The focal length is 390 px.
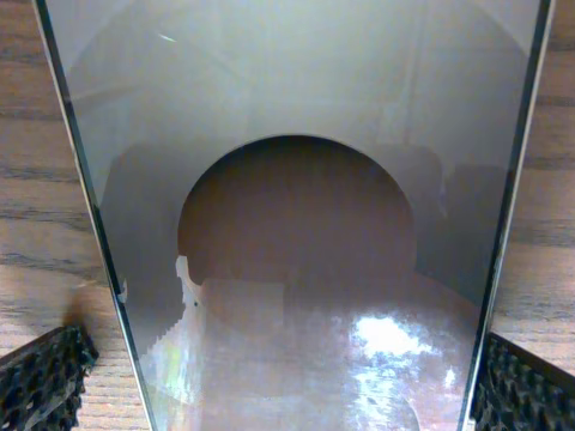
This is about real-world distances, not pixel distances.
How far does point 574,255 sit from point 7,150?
12.2 cm

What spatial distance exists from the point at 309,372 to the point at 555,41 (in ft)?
0.280

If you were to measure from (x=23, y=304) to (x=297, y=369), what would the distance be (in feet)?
0.225

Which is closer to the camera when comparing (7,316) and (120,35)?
(120,35)

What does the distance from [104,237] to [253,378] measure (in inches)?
1.92

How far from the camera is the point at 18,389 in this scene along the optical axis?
0.071 metres

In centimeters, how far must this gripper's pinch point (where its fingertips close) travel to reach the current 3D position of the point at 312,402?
1.6

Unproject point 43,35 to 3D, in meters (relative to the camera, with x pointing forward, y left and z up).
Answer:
(0.068, 0.043, 0.032)

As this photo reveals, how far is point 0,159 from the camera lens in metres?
0.079

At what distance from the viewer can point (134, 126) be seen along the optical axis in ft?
0.239

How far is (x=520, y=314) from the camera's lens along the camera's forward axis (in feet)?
0.303

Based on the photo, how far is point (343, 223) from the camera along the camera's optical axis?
0.080 meters

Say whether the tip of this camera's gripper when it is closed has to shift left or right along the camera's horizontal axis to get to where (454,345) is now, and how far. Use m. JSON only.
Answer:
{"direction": "right", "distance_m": 0.041}

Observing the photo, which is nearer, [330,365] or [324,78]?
[324,78]

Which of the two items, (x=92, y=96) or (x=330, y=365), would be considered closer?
(x=92, y=96)

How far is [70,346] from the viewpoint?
0.087m

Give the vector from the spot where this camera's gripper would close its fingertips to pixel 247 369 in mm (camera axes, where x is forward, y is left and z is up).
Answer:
(0, 8, -4)

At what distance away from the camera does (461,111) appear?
0.072 m

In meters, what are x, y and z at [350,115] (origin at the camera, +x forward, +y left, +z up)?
(0.072, -0.012, 0.018)

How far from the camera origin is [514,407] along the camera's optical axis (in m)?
0.079

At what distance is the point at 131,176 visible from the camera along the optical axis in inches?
3.02

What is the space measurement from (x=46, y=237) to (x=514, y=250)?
104 mm

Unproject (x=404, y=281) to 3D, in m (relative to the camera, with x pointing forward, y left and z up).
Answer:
(0.085, -0.026, -0.015)

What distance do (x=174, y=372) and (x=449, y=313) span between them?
0.068 metres
